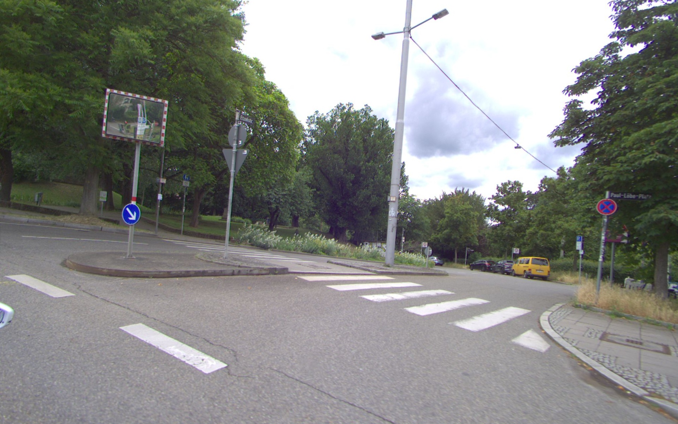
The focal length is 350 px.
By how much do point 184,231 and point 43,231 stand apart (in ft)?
32.9

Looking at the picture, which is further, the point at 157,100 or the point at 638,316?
the point at 638,316

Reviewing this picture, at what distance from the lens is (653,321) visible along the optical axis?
8.24 m

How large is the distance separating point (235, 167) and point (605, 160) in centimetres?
1002

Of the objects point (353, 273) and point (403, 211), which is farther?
point (403, 211)

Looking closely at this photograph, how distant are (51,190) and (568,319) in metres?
47.3

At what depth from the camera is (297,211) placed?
29128 millimetres

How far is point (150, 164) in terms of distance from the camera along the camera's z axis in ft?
130

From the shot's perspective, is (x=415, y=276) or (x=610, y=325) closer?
(x=610, y=325)

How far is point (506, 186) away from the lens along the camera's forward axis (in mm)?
43395

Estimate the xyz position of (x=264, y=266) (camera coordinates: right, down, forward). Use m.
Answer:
(-1.86, 1.08, 8.56)

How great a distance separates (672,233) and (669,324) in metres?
2.33

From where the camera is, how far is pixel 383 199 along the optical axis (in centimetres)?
3402

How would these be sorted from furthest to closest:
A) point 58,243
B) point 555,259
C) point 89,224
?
point 555,259
point 89,224
point 58,243

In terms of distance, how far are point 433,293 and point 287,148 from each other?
14.1 metres

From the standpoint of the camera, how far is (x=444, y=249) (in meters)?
62.8

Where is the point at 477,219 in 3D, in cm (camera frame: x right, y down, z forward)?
(2364, -27, 6033)

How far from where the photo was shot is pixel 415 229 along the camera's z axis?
49714 millimetres

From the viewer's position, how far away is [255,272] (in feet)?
26.3

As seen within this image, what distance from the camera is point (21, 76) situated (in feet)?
30.7

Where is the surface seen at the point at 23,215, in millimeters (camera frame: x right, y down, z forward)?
(-12535, -233, 13761)

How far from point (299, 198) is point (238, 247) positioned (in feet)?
42.7

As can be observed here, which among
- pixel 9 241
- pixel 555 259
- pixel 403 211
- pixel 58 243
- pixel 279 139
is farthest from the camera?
pixel 403 211
